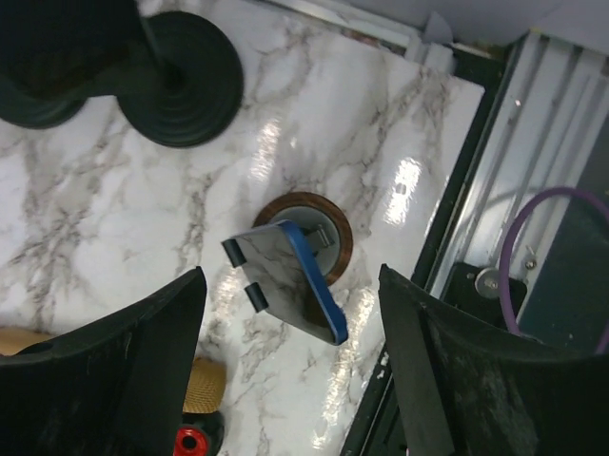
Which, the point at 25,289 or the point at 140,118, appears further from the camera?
the point at 25,289

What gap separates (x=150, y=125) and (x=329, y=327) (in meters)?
0.244

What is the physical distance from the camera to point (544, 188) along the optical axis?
0.333 m

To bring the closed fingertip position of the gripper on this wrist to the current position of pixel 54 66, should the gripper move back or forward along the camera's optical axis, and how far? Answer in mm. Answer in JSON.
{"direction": "forward", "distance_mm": 21}

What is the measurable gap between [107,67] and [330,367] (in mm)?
304

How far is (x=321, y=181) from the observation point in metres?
0.337

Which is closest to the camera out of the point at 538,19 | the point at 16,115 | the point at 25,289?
the point at 538,19

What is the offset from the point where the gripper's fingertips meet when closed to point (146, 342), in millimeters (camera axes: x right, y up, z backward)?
(-35, -9, 54)

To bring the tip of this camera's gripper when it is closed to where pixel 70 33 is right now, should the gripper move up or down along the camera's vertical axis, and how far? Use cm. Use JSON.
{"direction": "up", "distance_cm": 10.3}

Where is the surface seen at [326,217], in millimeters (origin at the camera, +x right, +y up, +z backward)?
(17, 11, -331)

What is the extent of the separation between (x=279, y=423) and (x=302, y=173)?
24.7cm

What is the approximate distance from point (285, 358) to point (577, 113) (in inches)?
13.58

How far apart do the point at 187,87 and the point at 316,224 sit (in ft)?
0.523

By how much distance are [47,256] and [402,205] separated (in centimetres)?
33.6

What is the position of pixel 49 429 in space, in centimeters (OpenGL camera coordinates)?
(-4.3, -3.3, -6.1)

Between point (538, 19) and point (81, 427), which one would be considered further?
point (538, 19)

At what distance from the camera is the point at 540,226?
1.105ft

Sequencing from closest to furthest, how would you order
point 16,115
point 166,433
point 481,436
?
1. point 481,436
2. point 166,433
3. point 16,115

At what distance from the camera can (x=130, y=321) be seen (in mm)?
93

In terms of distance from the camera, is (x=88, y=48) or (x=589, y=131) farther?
(x=589, y=131)

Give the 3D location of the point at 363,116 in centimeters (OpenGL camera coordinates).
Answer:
(4.9, 10.0, -32.9)

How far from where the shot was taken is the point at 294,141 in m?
0.333

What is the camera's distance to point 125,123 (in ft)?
1.094

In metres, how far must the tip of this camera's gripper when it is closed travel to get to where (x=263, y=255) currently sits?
0.097

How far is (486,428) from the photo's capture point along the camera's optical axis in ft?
0.209

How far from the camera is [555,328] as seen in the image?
13.74 inches

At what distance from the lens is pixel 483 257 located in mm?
342
